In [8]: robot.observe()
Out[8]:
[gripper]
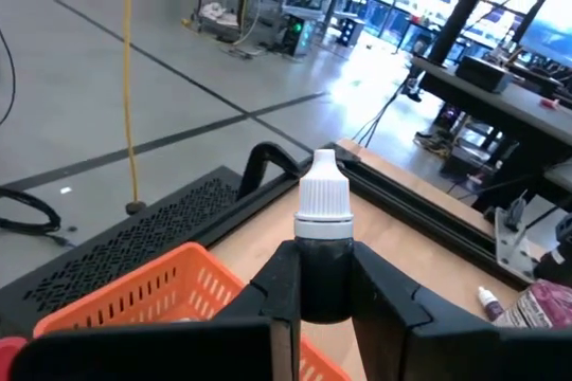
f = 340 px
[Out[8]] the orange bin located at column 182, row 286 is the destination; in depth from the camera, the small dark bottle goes farther
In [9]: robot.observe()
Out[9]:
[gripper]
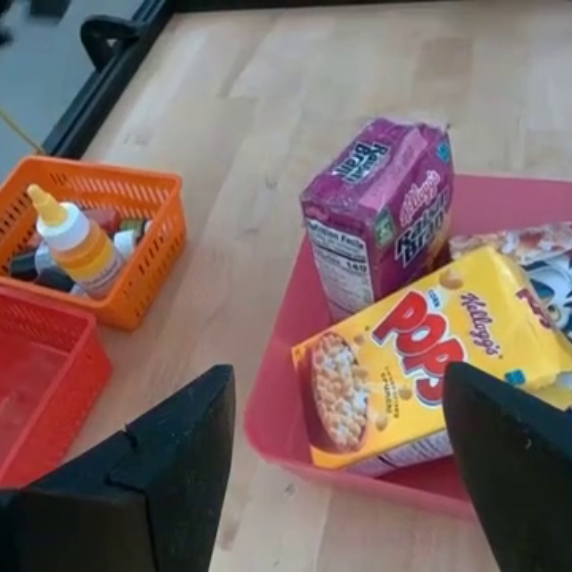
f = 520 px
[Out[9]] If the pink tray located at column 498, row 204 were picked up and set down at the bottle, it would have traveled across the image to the left.
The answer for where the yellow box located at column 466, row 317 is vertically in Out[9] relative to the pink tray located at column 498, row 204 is down.
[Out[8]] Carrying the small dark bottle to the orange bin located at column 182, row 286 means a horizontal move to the left in the frame.
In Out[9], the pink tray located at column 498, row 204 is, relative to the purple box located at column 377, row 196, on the right.
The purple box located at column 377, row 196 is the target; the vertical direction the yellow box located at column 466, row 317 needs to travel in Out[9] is up.
